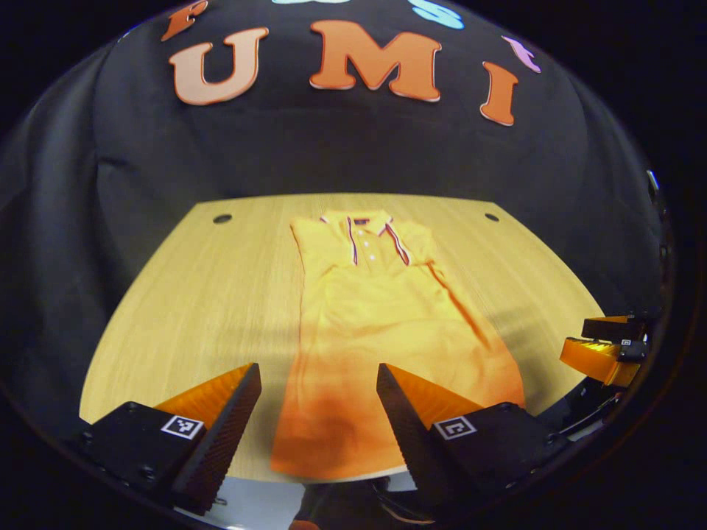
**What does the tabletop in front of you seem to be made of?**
Pale wood or wood laminate

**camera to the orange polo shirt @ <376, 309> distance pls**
0.324 metres.

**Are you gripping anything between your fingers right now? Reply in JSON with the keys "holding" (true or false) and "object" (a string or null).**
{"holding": false, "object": null}

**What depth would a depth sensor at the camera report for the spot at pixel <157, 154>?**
0.444 metres.

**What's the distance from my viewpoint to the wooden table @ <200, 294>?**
0.315 metres.

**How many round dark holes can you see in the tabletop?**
Two holes

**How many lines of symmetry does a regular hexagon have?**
A regular hexagon has six lines of symmetry.

